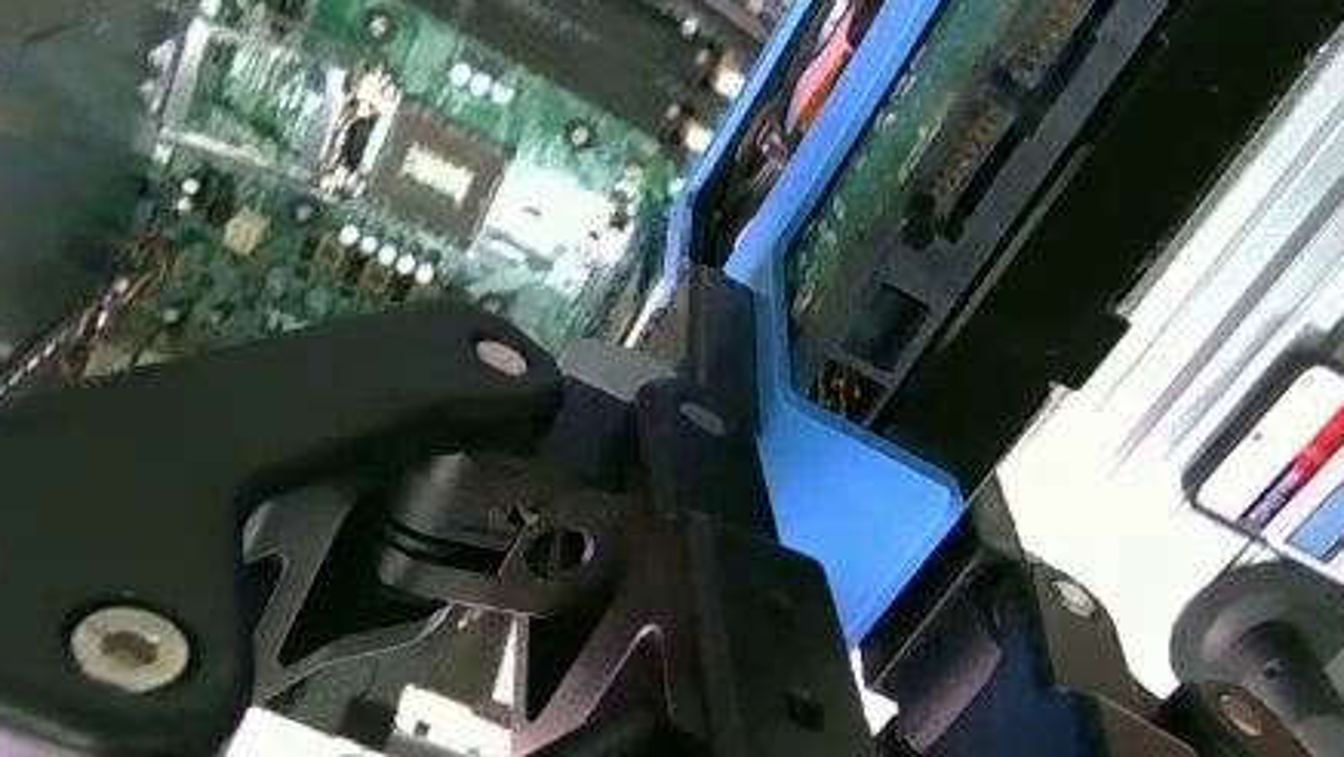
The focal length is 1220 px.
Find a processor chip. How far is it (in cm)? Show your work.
Position in the image: (441, 170)
Endpoints: (385, 148), (489, 200)
Size in pixels = sqrt((489 - 385)^2 + (200 - 148)^2) = 116 px
Actual size ≈ 4.0 cm
Depth = focal length * actual size / size in pixels = 1220 * 4.0 / 116 = 42.1 cm
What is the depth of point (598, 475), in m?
0.108
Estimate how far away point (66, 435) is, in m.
0.077
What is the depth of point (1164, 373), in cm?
48.4
